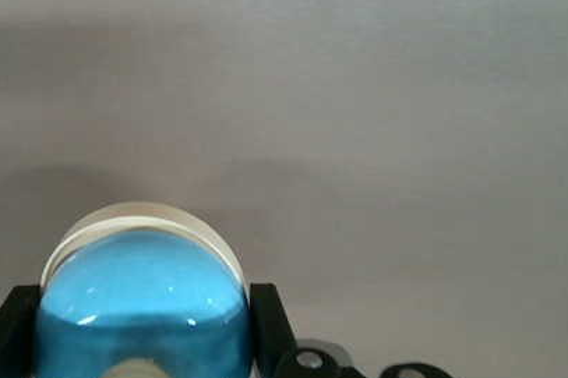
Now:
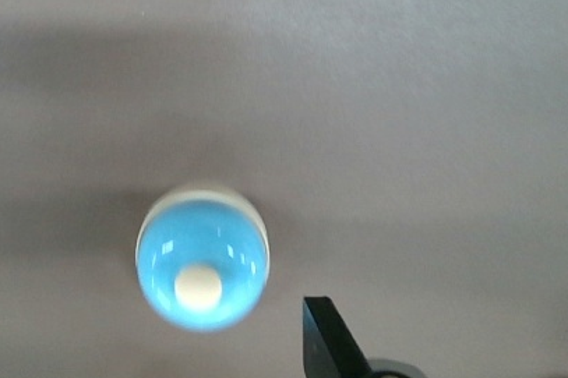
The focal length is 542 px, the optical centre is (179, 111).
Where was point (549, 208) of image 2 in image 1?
out of view
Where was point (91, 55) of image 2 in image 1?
[194, 35]
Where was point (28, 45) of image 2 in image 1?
[117, 28]
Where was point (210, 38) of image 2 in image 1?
[331, 6]
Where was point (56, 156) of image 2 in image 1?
[156, 157]
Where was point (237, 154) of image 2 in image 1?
[366, 136]
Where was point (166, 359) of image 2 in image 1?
hidden
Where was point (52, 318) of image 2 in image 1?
hidden
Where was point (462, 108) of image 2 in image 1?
out of view
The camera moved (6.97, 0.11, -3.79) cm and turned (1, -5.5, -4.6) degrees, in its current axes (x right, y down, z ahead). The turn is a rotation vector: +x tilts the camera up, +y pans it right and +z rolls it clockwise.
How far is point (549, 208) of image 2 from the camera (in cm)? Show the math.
Same point in image 1: out of view, so can't triangulate
Depth by eye ≈ 24.3 cm
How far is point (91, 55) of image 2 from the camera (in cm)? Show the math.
Same point in image 1: (194, 35)
Lens distortion: small
With the camera's turn undone = (194, 35) rotated by (-1, 5.5, 4.6) degrees = (252, 48)
Shift in x = 252 - 91 = 161 px
Pixels from centre = 252 - 179 = 73 px
Depth = (focal length * move right - pixels from centre * move ahead) / shift = (542 * 6.97 - 73 * (-3.79)) / 161 = (3777.74 - (-276.67)) / 161 = 4054.41 / 161 = 25.2 cm
